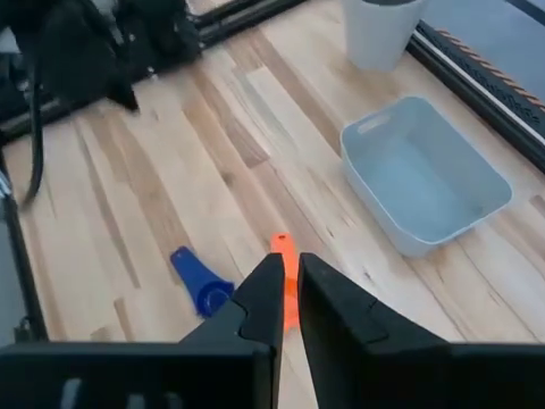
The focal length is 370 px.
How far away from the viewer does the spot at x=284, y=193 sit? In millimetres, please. 565 millimetres.
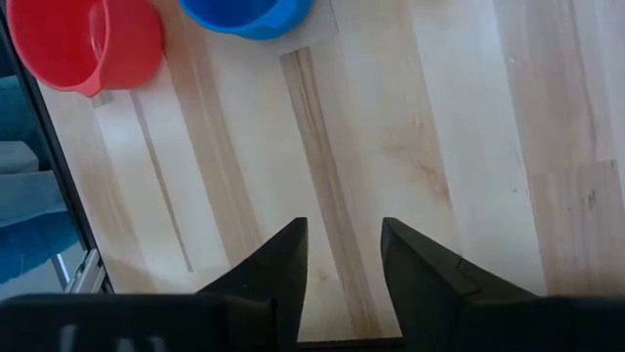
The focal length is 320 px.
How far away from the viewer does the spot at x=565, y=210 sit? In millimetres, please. 178 millimetres.
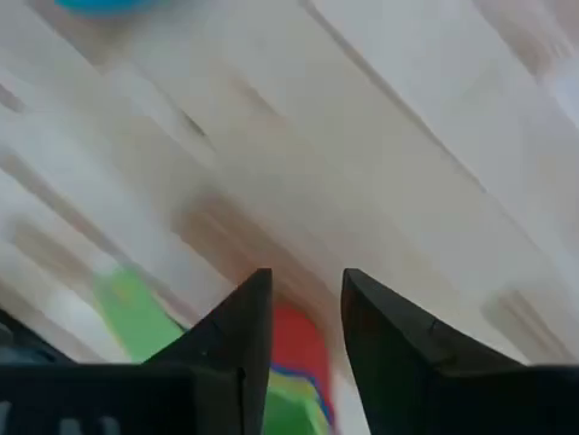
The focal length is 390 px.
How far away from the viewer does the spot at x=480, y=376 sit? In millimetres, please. 51 millimetres.
